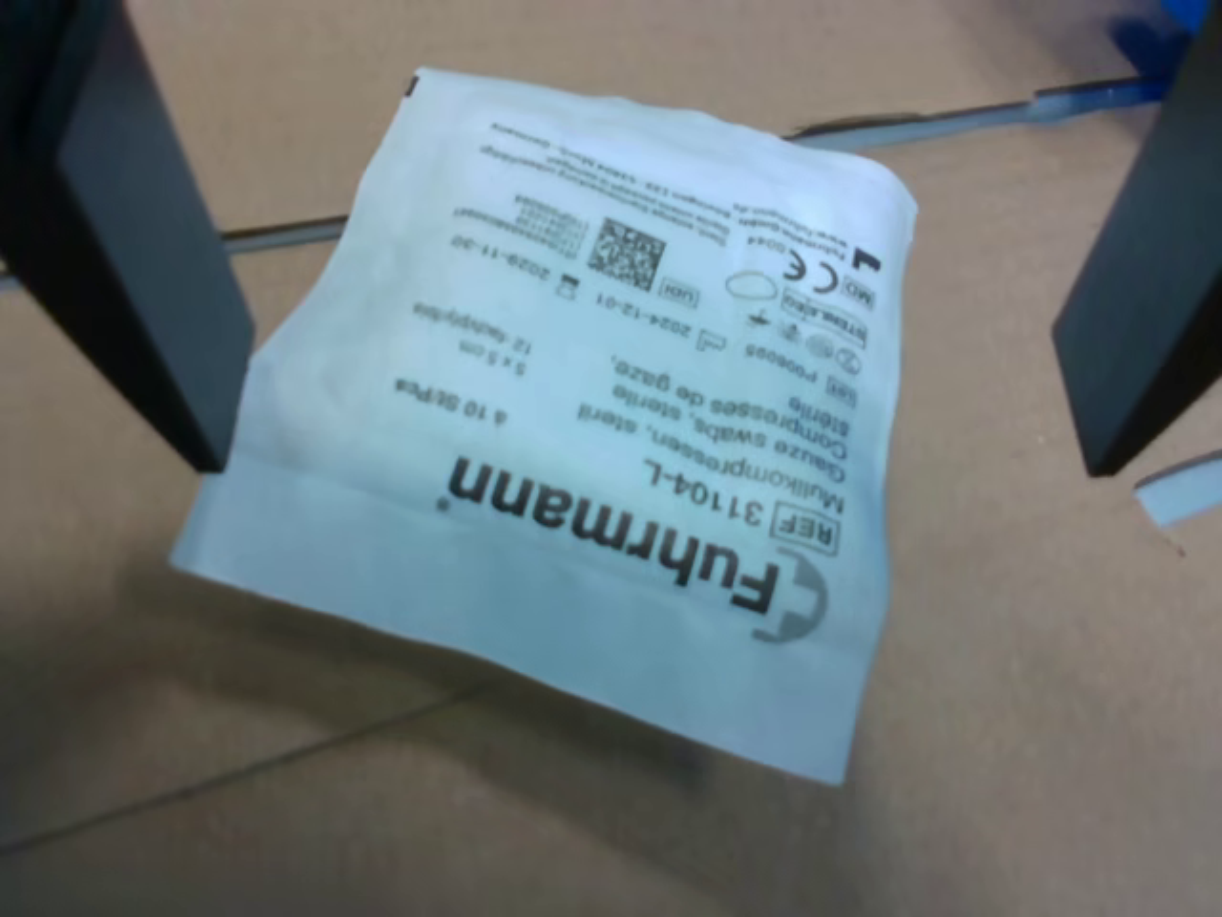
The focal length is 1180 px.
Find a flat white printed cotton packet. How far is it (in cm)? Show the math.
Pixel: (573, 440)
Edges: (309, 292), (885, 485)
Size in the image = sqrt((885 - 309)**2 + (485 - 292)**2) = 607 px
Physical size ~ 6.9 cm
Distance from the camera = focal length * physical size / size in the image = 1180 * 6.9 / 607 = 13.4 cm
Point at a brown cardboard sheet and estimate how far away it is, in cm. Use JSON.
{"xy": [1070, 631], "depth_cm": 15.9}
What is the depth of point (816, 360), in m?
0.140
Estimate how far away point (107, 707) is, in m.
0.126
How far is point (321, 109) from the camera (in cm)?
18.8
